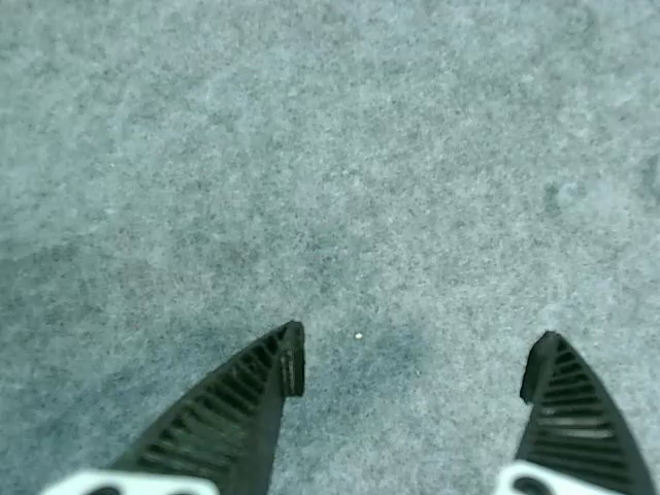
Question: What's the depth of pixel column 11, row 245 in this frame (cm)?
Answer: about 15.9 cm

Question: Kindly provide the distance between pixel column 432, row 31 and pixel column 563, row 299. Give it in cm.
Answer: about 10.7 cm

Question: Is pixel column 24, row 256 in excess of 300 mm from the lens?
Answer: no

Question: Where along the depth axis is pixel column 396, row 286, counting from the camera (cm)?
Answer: about 15.6 cm

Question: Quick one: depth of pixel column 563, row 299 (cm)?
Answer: about 15.7 cm

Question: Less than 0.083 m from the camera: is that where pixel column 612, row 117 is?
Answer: no

